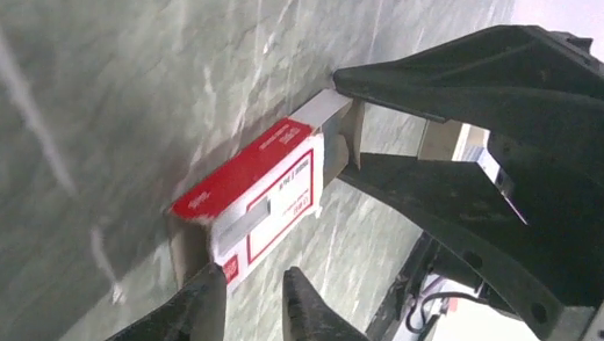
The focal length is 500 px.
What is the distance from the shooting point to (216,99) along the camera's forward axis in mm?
155

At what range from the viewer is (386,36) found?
0.269 metres

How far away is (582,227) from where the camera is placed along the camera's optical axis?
18.1cm

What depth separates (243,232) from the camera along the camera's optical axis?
0.163m

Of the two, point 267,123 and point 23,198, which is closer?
point 23,198

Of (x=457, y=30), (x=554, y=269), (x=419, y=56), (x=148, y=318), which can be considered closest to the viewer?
(x=148, y=318)

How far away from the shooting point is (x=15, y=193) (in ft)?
0.335

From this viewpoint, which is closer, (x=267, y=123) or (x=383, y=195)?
(x=267, y=123)

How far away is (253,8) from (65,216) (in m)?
0.085

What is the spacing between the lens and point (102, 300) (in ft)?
0.442

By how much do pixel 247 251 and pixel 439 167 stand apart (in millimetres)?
111

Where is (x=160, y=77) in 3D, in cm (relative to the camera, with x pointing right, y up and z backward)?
(-3.7, 2.4, -13.1)

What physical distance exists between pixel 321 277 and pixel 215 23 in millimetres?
190

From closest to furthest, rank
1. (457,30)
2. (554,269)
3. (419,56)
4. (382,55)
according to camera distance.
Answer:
(554,269), (419,56), (382,55), (457,30)

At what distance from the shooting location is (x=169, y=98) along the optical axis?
13.6cm

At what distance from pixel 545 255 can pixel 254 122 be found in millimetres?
119

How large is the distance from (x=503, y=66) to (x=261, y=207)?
110mm

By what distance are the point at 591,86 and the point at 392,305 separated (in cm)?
37.5

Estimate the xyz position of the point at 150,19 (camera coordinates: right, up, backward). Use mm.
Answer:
(-37, 37, -123)

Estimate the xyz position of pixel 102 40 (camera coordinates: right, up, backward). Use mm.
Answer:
(-44, 29, -112)

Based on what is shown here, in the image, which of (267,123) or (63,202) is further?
(267,123)

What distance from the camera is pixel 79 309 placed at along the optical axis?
0.418ft

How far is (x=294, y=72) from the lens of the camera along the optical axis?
19.4 cm
